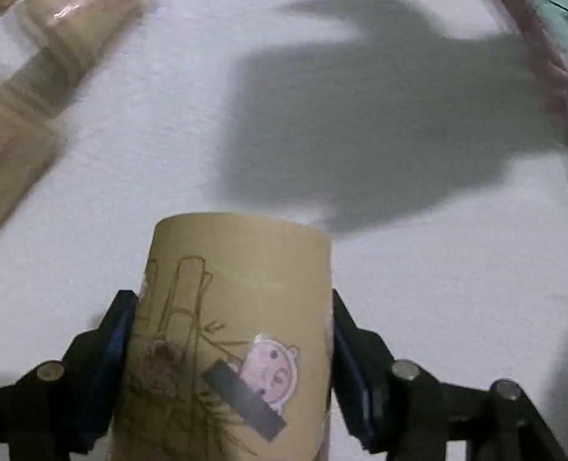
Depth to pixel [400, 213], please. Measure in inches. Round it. 8in
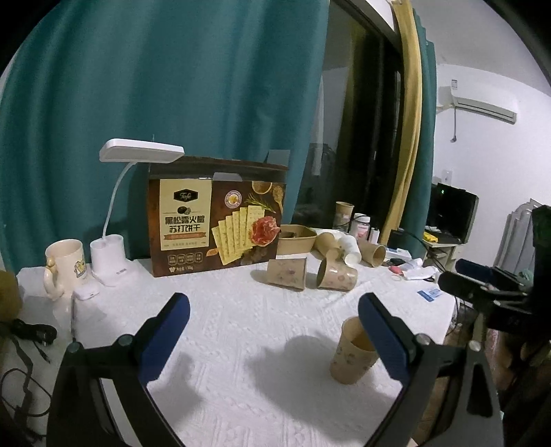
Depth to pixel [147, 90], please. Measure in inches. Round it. 13in
